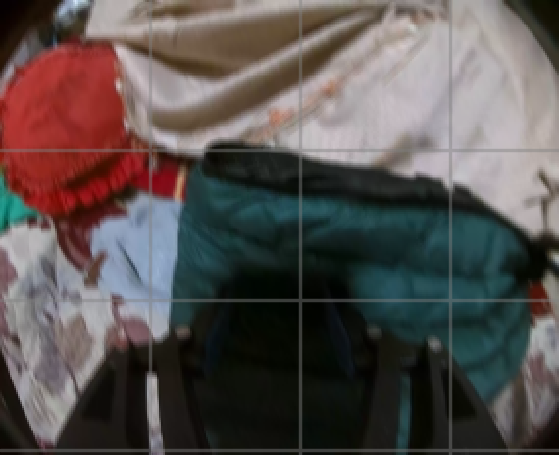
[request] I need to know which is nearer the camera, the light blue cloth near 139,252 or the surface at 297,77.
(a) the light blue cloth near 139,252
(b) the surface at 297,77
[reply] (a)
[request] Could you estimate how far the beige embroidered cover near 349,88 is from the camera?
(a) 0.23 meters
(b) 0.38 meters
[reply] (a)
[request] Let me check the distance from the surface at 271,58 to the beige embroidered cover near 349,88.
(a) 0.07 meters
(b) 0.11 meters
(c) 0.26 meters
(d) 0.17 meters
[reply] (b)
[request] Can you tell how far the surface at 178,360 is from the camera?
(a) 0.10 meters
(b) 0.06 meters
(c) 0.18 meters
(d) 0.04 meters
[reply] (b)
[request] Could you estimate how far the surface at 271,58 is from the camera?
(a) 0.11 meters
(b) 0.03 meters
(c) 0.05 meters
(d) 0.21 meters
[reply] (d)
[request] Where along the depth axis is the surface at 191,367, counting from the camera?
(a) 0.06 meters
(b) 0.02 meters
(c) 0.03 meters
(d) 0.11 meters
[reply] (a)
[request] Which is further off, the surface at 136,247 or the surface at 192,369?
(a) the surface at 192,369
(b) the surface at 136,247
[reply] (b)
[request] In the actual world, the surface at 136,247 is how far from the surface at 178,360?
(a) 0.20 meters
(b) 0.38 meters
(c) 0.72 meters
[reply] (a)
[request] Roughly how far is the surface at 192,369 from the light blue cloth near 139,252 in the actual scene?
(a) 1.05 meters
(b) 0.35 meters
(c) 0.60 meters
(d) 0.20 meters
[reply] (d)
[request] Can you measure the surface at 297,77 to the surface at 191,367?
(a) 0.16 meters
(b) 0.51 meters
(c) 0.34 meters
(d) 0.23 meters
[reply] (c)
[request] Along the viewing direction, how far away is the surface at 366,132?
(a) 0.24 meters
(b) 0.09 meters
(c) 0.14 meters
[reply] (a)
